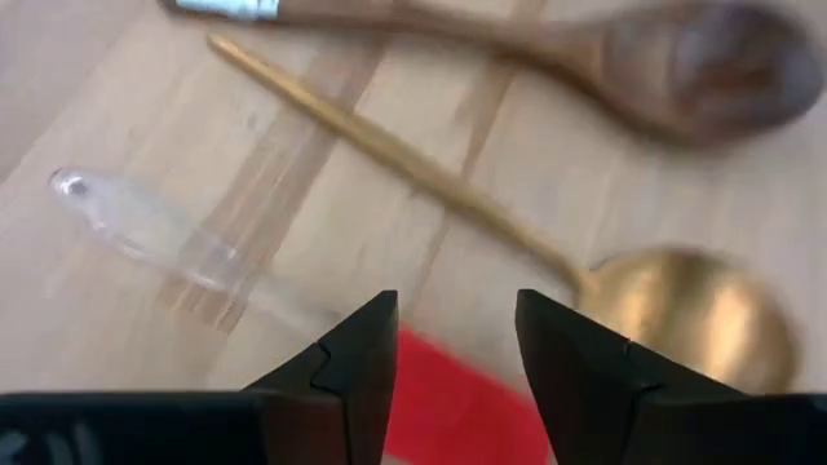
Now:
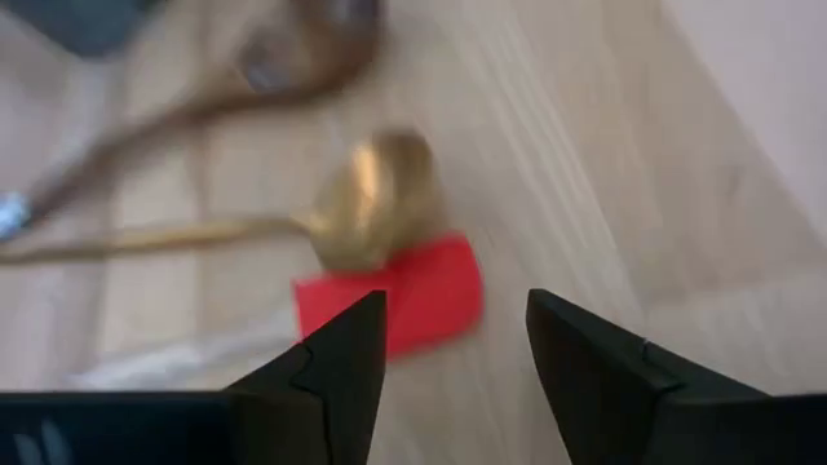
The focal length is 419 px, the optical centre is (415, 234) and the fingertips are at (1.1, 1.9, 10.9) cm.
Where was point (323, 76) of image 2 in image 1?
[671, 127]
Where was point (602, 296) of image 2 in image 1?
out of view
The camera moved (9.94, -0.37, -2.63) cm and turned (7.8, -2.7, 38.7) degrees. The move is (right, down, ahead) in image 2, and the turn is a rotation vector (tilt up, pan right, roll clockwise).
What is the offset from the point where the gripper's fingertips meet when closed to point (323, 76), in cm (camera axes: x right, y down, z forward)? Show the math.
In image 1: (671, 127)
Lens distortion: small
Without the rotation = (671, 127) rotated by (-7.8, 2.7, -38.7) degrees = (581, 42)
Shift in x = 581 - 323 = 258 px
Pixels from centre = 581 - 415 = 166 px
Depth = (focal length * move right - pixels from centre * move ahead) / shift = (419 * 9.94 - 166 * (-2.63)) / 258 = (4164.86 - (-436.58)) / 258 = 4601.44 / 258 = 17.8 cm
Right of the camera = (x - centre x) * depth / focal length = (323 - 415) * 17.8 / 419 = -3.9 cm
Down from the camera = (y - centre y) * depth / focal length = (76 - 234) * 17.8 / 419 = -6.7 cm
From the fingertips = (right, down, depth) - fingertips = (-3.9, -6.7, 17.8) - (1.1, 1.9, 10.9) = (-5.0, -8.6, 6.9) cm
Would closing now pinch that exact spot? no
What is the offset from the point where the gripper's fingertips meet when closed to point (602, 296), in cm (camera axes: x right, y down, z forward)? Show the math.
In image 1: out of view, so can't triangulate
Depth by eye ≈ 12.1 cm
Right of the camera = (x - centre x) * depth / focal length = (602 - 415) * 12.1 / 419 = 5.4 cm
Down from the camera = (y - centre y) * depth / focal length = (296 - 234) * 12.1 / 419 = 1.8 cm
From the fingertips = (right, down, depth) - fingertips = (5.4, 1.8, 12.1) - (1.1, 1.9, 10.9) = (4.3, -0.1, 1.2) cm
Would closing now pinch that exact spot? maybe
